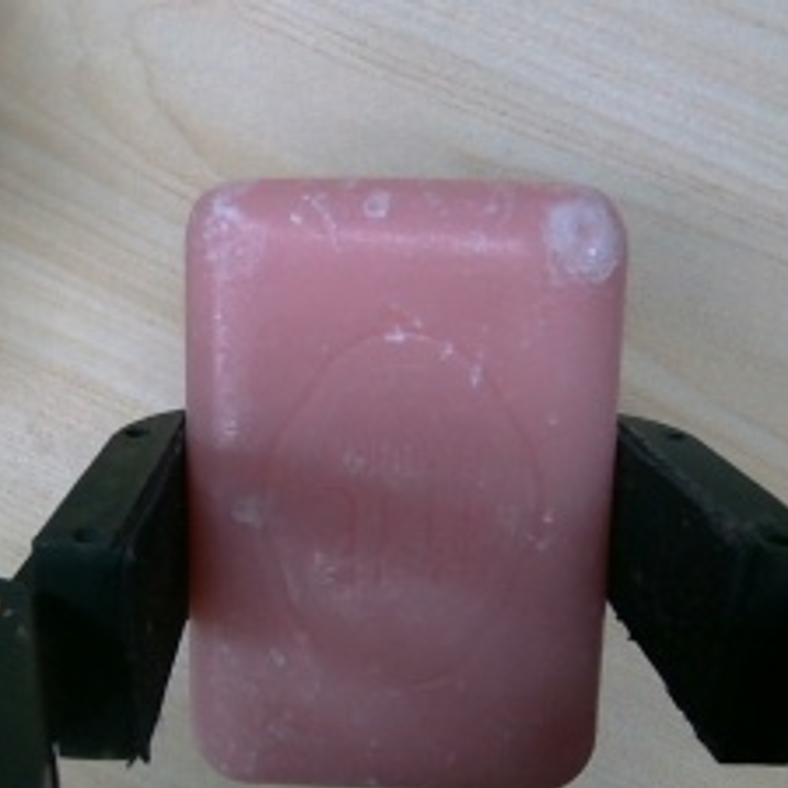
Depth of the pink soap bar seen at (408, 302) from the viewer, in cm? Roughly 8.4 cm.
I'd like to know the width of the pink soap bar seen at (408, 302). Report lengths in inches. Roughly 1.9 in.
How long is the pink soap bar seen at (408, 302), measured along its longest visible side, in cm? Roughly 7.1 cm.
